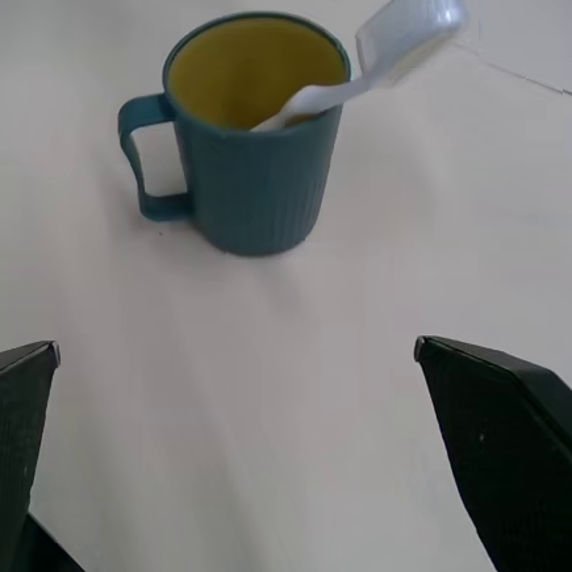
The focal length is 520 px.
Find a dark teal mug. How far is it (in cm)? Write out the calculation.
Pixel: (257, 183)
Endpoints: (126, 104), (331, 149)
Size in the image = √((331 - 126)² + (149 - 104)²) = 210 px
Real size ≈ 9.2 cm
Depth = focal length × real size / size in the image = 520 × 9.2 / 210 = 22.8 cm
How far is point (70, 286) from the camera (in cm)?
27.9
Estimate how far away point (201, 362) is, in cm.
25.5
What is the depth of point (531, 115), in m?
0.322
